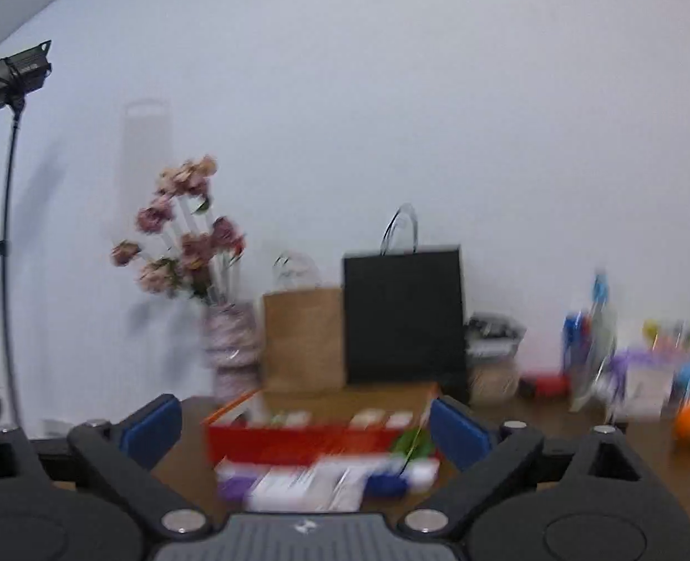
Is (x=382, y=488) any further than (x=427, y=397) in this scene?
No

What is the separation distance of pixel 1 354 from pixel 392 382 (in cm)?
160.0

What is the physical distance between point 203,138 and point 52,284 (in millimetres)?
765

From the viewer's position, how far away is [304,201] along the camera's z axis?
1.005 m

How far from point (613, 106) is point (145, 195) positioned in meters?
1.342

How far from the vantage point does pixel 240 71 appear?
1061mm

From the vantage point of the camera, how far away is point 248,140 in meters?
1.044

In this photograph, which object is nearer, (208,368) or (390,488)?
(390,488)

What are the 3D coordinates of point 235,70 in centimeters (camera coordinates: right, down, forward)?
(-30.6, -61.8, 106.6)

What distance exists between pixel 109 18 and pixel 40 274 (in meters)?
1.062

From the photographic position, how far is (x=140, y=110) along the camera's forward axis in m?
1.136

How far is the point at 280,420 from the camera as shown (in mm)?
707

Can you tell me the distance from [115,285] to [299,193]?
2.102 ft

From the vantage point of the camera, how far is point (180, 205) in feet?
3.487

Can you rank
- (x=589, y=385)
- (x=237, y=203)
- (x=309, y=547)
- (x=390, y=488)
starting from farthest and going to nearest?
1. (x=237, y=203)
2. (x=589, y=385)
3. (x=390, y=488)
4. (x=309, y=547)

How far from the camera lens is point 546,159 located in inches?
34.73

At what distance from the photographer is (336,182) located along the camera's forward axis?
989 mm

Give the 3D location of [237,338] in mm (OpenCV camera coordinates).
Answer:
(-243, 132, 912)

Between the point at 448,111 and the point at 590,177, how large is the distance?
0.384 meters

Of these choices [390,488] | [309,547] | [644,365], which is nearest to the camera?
[309,547]

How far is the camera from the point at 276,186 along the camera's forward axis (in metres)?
1.022

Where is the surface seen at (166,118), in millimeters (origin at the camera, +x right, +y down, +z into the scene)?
(-533, -504, 1110)

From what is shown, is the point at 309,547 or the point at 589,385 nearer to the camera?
the point at 309,547
